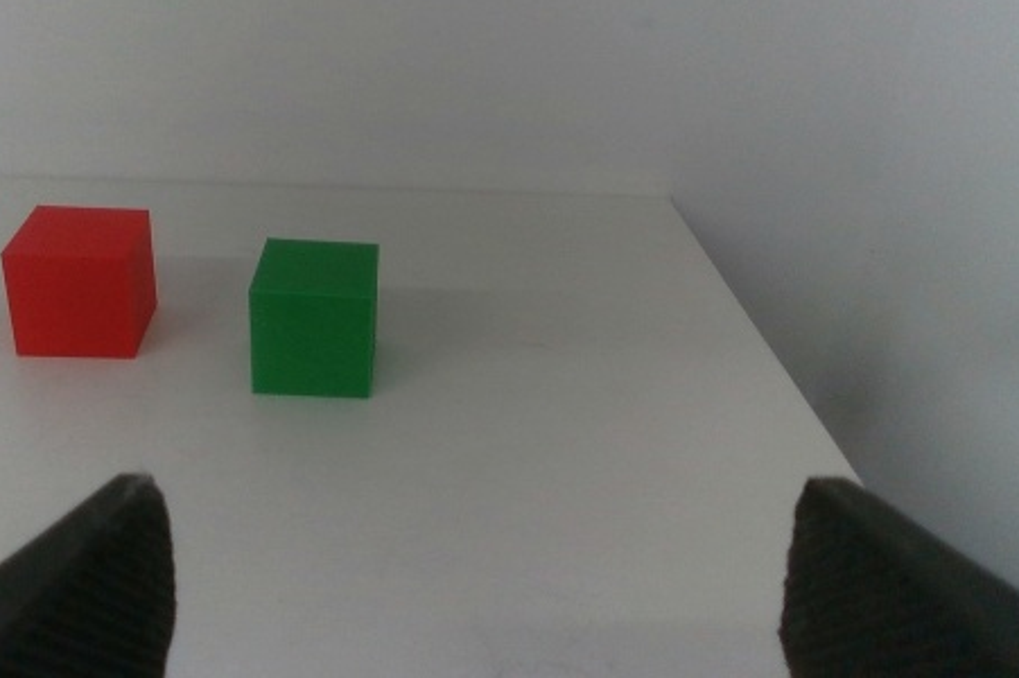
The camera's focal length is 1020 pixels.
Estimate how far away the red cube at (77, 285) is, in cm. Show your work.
True span ~ 6.9 cm
Opposite edges: (77, 206), (77, 355)
Apparent span = 355 - 206 = 149 px
Distance = focal length * true span / apparent span = 1020 * 6.9 / 149 = 47.2 cm
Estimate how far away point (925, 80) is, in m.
0.626
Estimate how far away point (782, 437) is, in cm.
44.5
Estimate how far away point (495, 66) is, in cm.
62.6
